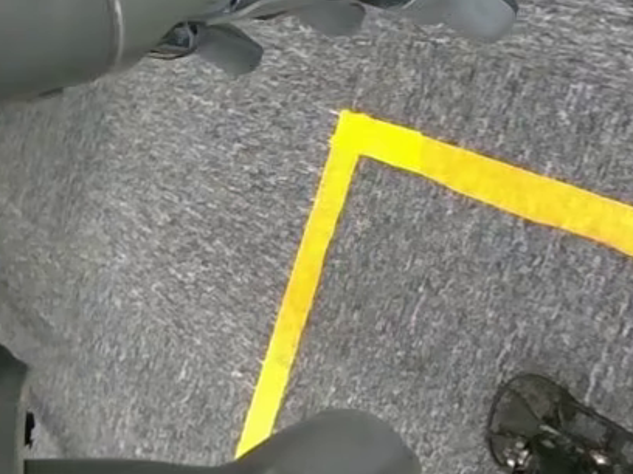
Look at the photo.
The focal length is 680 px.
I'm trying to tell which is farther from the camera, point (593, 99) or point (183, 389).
point (183, 389)
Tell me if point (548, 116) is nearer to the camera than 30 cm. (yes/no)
no
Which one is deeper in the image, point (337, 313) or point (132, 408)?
point (132, 408)
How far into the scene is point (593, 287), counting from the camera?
about 49.8 cm
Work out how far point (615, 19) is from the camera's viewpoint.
about 47.8 cm
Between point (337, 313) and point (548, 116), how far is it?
about 26.8 cm
